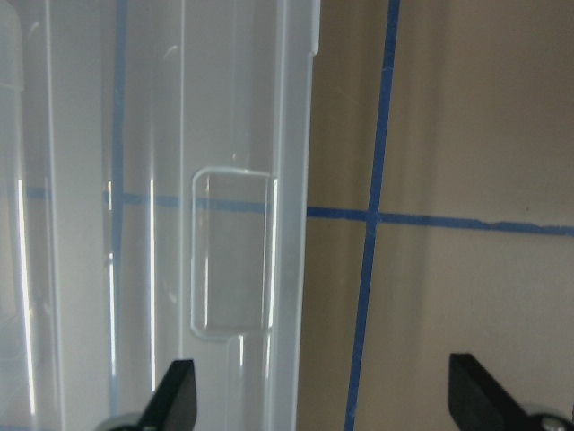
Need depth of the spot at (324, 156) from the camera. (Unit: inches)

Roughly 15.2 in.

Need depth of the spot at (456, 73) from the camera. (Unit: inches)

Roughly 15.0 in.

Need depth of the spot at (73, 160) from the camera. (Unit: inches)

Roughly 14.8 in.

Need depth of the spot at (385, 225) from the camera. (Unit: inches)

Roughly 15.7 in.

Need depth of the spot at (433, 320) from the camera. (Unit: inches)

Roughly 16.3 in.

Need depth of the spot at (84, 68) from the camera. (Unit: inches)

Roughly 14.4 in.

